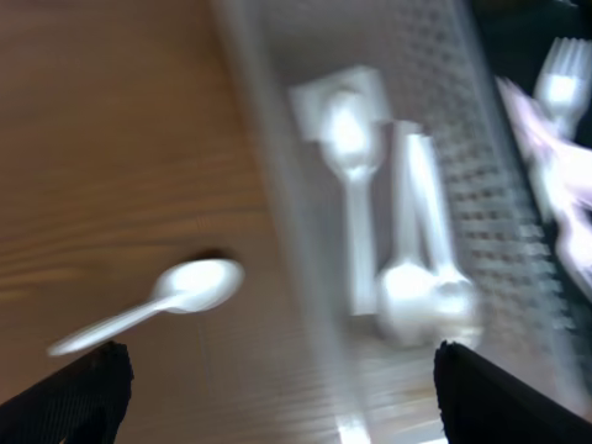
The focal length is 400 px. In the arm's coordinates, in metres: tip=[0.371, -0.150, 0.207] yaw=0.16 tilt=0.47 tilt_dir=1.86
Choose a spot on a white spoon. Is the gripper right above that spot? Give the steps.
White spoon: pixel (407, 281)
Spot straight below the gripper: (294, 269)
Error right in the picture ~ 0.087 m
Error up in the picture ~ -0.009 m
Picture right, in the arm's axes = (cos(yaw), sin(yaw)) = (cos(0.16), sin(0.16)) = (0.987, 0.159)
Picture up, in the arm's axes = (-sin(yaw), cos(yaw)) = (-0.159, 0.987)
Move = error right * picture right + error up * picture up = 0.087 * (0.987, 0.159) + (-0.009) * (-0.159, 0.987) = (0.087, 0.005) m
Target = tip + move = (0.371, -0.150) + (0.087, 0.005) = (0.458, -0.145) m
Distance to move = sqrt(0.087**2 + 0.005**2) = 0.087 m
Lined up (within 0.02 m)? 0.087 >= 0.02, so no
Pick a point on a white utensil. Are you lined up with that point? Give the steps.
White utensil: pixel (350, 141)
Spot straight below the gripper: (294, 269)
Error right in the picture ~ 0.043 m
Error up in the picture ~ 0.099 m
Picture right, in the arm's axes = (cos(yaw), sin(yaw)) = (cos(0.16), sin(0.16)) = (0.987, 0.159)
Picture up, in the arm's axes = (-sin(yaw), cos(yaw)) = (-0.159, 0.987)
Move = error right * picture right + error up * picture up = 0.043 * (0.987, 0.159) + 0.099 * (-0.159, 0.987) = (0.027, 0.105) m
Target = tip + move = (0.371, -0.150) + (0.027, 0.105) = (0.398, -0.045) m
Distance to move = sqrt(0.027**2 + 0.105**2) = 0.108 m
Lined up (within 0.02 m)? 0.108 >= 0.02, so no
